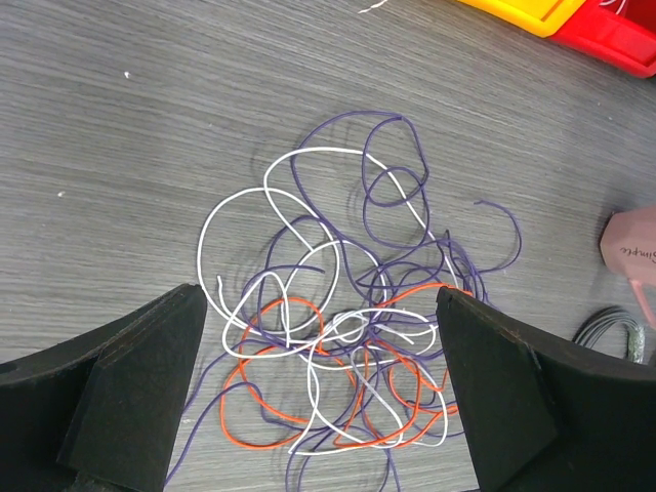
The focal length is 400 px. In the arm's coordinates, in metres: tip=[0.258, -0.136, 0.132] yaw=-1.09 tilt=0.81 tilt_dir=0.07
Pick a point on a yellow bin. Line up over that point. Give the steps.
Yellow bin: at (540, 17)
Where the gripper would land: (248, 251)
Gap right in the image ≈ 0.195 m
Gap up in the image ≈ 0.156 m
Image right, in the arm's axes = (cos(yaw), sin(yaw)) = (cos(-1.09), sin(-1.09)) = (0.462, -0.887)
Image up, in the arm's axes = (-sin(yaw), cos(yaw)) = (0.887, 0.462)
Move = gap right × image right + gap up × image up = 0.195 × (0.462, -0.887) + 0.156 × (0.887, 0.462) = (0.228, -0.101) m
New position = tip + move = (0.258, -0.136) + (0.228, -0.101) = (0.486, -0.237) m
Distance to move = √(0.228² + (-0.101)²) = 0.249 m
Lined up to begin with (within 0.02 m)? 0.249 ≥ 0.02, so no
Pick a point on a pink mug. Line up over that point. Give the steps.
Pink mug: at (627, 245)
Where the gripper would land: (248, 251)
Gap right in the image ≈ 0.334 m
Gap up in the image ≈ -0.010 m
Image right, in the arm's axes = (cos(yaw), sin(yaw)) = (cos(-1.09), sin(-1.09)) = (0.462, -0.887)
Image up, in the arm's axes = (-sin(yaw), cos(yaw)) = (0.887, 0.462)
Move = gap right × image right + gap up × image up = 0.334 × (0.462, -0.887) + (-0.010) × (0.887, 0.462) = (0.145, -0.301) m
New position = tip + move = (0.258, -0.136) + (0.145, -0.301) = (0.403, -0.437) m
Distance to move = √(0.145² + (-0.301)²) = 0.334 m
Lined up to begin with (within 0.02 m)? 0.334 ≥ 0.02, so no
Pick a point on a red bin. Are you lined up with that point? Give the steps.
Red bin: at (613, 31)
Where the gripper would land: (248, 251)
Gap right in the image ≈ 0.260 m
Gap up in the image ≈ 0.154 m
Image right, in the arm's axes = (cos(yaw), sin(yaw)) = (cos(-1.09), sin(-1.09)) = (0.462, -0.887)
Image up, in the arm's axes = (-sin(yaw), cos(yaw)) = (0.887, 0.462)
Move = gap right × image right + gap up × image up = 0.260 × (0.462, -0.887) + 0.154 × (0.887, 0.462) = (0.257, -0.159) m
New position = tip + move = (0.258, -0.136) + (0.257, -0.159) = (0.515, -0.295) m
Distance to move = √(0.257² + (-0.159)²) = 0.302 m
Lined up (within 0.02 m)? 0.302 ≥ 0.02, so no
